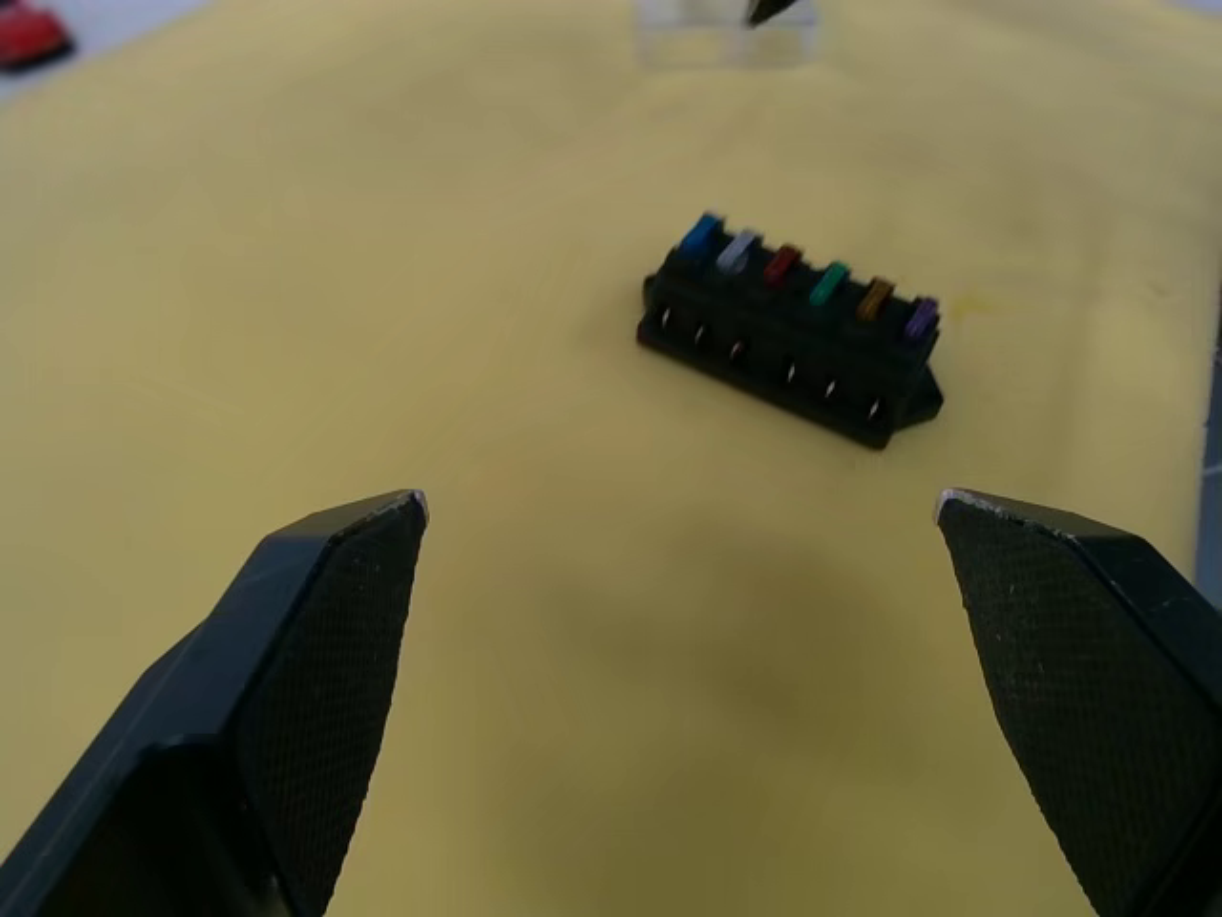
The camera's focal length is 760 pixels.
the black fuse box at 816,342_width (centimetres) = 4.5
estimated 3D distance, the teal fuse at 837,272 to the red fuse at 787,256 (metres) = 0.017
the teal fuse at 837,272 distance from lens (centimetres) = 24.4
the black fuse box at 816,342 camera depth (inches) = 9.4
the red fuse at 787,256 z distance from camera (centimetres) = 24.8
